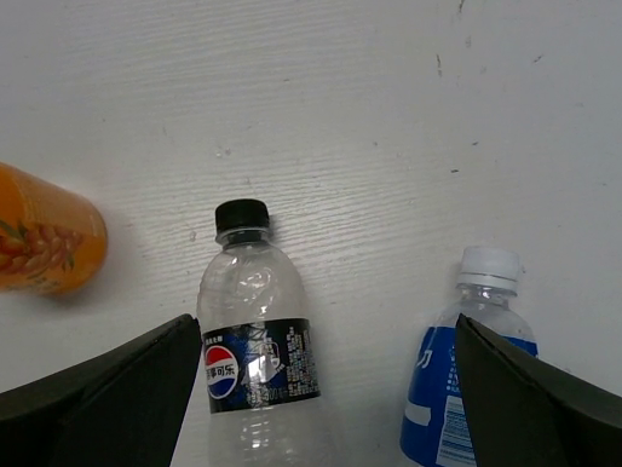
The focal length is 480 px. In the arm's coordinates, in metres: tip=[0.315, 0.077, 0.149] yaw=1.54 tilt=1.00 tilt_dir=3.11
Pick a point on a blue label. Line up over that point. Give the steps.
Blue label: at (436, 434)
Spot straight below the gripper: (335, 327)
Gap right in the picture ≈ 0.051 m
Gap up in the picture ≈ -0.050 m
Picture right, in the arm's axes = (cos(yaw), sin(yaw)) = (cos(1.54), sin(1.54)) = (0.031, 1.000)
Picture up, in the arm's axes = (-sin(yaw), cos(yaw)) = (-1.000, 0.031)
Move = gap right × picture right + gap up × picture up = 0.051 × (0.031, 1.000) + (-0.050) × (-1.000, 0.031) = (0.052, 0.049) m
Target = tip + move = (0.315, 0.077) + (0.052, 0.049) = (0.367, 0.126) m
Length of the move = √(0.052² + 0.049²) = 0.071 m
Already lined up (within 0.02 m)? 0.071 ≥ 0.02, so no
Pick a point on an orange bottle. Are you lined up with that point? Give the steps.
Orange bottle: at (33, 237)
Spot straight below the gripper: (335, 327)
Gap right in the picture ≈ -0.139 m
Gap up in the picture ≈ 0.040 m
Picture right, in the arm's axes = (cos(yaw), sin(yaw)) = (cos(1.54), sin(1.54)) = (0.031, 1.000)
Picture up, in the arm's axes = (-sin(yaw), cos(yaw)) = (-1.000, 0.031)
Move = gap right × picture right + gap up × picture up = -0.139 × (0.031, 1.000) + 0.040 × (-1.000, 0.031) = (-0.044, -0.138) m
Target = tip + move = (0.315, 0.077) + (-0.044, -0.138) = (0.271, -0.061) m
Length of the move = √((-0.044)² + (-0.138)²) = 0.145 m
Lined up (within 0.02 m)? 0.145 ≥ 0.02, so no
